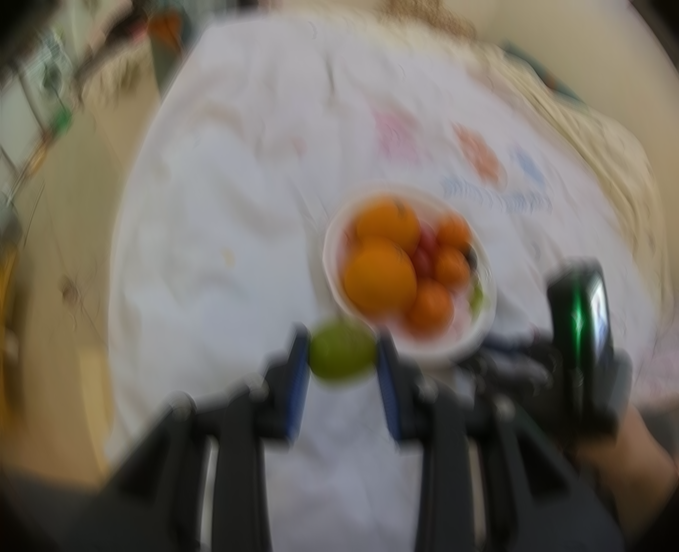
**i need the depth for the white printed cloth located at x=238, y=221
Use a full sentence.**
Seen from the camera, the white printed cloth located at x=238, y=221 lies at a depth of 232 mm.

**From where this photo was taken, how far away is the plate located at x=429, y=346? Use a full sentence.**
The photo places the plate located at x=429, y=346 at a depth of 219 mm.

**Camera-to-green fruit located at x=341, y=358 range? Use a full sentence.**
From the viewpoint of this photo, the green fruit located at x=341, y=358 is 109 mm away.

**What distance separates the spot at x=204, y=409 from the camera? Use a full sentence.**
Relative to the camera, the spot at x=204, y=409 sits at a depth of 70 mm.

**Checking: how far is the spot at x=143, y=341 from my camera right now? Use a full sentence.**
Seen from the camera, the spot at x=143, y=341 lies at a depth of 164 mm.

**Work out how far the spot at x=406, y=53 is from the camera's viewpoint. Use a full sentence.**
The spot at x=406, y=53 lies at roughly 578 mm from the camera.

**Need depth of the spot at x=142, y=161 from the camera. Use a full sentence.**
Relative to the camera, the spot at x=142, y=161 sits at a depth of 238 mm.

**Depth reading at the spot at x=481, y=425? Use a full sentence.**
The photo places the spot at x=481, y=425 at a depth of 62 mm.

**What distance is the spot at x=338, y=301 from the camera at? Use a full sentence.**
The spot at x=338, y=301 appears at a camera distance of 209 mm.

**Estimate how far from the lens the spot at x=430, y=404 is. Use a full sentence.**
The z-distance from the camera to the spot at x=430, y=404 is 69 mm.

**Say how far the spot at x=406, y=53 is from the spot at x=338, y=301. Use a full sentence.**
The vector from the spot at x=406, y=53 to the spot at x=338, y=301 has a length of 815 mm.

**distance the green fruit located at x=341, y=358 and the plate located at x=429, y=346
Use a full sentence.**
Measured in 3D, the distance from the green fruit located at x=341, y=358 to the plate located at x=429, y=346 is 138 mm.

